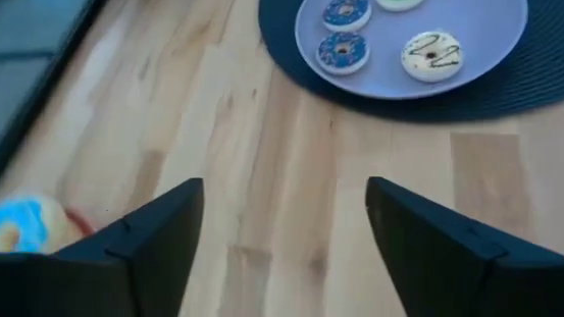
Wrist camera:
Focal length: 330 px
To grasp the lavender plate near (x=490, y=1), the jaws have to slide right.
Along where the gripper points, the separation between its tips and the lavender plate near (x=490, y=1) is 8.9 in.
Seen from the wrist camera, the lavender plate near (x=490, y=1) sits off the gripper axis vertically, at 2.8 in up.
